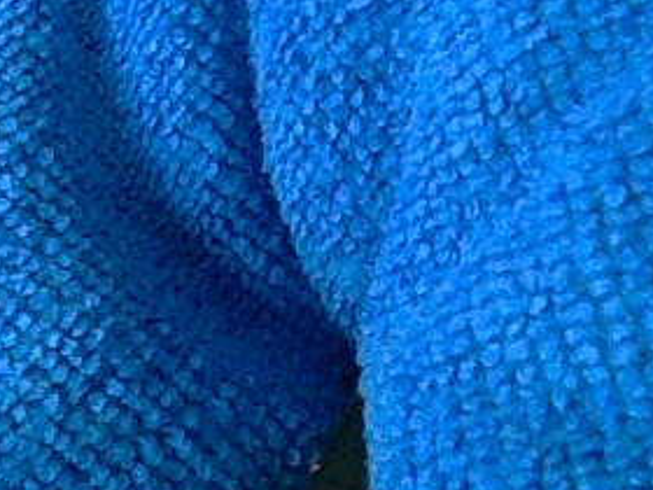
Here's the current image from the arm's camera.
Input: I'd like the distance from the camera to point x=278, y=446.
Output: The depth is 7.8 cm.
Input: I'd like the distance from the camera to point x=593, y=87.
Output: The depth is 6.1 cm.
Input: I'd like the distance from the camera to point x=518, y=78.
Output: The depth is 6.3 cm.
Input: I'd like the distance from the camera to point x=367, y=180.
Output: The depth is 7.1 cm.
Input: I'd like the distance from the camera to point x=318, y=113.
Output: The depth is 7.3 cm.
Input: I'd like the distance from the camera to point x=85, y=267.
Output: The depth is 7.7 cm.
